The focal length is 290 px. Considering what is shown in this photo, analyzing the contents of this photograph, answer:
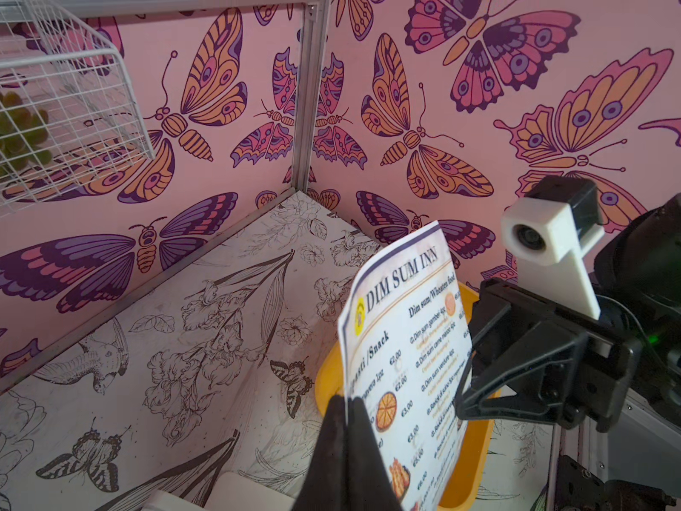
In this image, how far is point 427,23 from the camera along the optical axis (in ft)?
1.48

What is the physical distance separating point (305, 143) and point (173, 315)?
0.45m

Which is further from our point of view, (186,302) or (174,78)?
(186,302)

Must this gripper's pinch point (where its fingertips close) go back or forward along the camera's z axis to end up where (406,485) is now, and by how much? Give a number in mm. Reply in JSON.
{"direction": "forward", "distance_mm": 34}

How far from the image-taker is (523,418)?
0.19m

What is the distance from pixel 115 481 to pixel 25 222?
0.32 meters

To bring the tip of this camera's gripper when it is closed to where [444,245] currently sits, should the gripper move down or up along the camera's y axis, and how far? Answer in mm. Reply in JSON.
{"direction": "up", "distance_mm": 54}

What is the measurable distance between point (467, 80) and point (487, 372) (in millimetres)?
455

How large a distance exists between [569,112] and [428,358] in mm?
460

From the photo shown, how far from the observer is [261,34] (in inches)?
19.39

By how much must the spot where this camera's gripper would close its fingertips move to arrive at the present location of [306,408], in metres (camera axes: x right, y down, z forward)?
(-0.057, 0.176, 0.361)

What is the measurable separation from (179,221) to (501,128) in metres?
0.59

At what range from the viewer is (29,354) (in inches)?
17.53

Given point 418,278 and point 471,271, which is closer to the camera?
point 418,278

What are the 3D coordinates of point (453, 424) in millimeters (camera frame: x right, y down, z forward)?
(66, 93, 167)

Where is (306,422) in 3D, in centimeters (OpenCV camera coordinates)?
(-5.2, 24.0, 44.6)

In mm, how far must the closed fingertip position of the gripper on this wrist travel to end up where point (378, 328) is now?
29

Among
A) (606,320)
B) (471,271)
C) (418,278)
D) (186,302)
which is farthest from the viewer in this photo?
(471,271)

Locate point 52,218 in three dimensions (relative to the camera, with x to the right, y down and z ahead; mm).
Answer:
(-371, -45, 381)

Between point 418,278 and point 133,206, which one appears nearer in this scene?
point 418,278

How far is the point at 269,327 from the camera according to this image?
528mm

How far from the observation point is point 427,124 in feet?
1.75

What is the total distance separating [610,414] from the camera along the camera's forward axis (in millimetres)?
175

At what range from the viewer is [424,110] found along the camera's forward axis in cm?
52.4

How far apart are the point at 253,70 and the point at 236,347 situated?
0.46 m

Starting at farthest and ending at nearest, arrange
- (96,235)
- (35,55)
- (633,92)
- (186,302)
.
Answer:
1. (186,302)
2. (96,235)
3. (633,92)
4. (35,55)

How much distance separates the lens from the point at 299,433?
17.12 inches
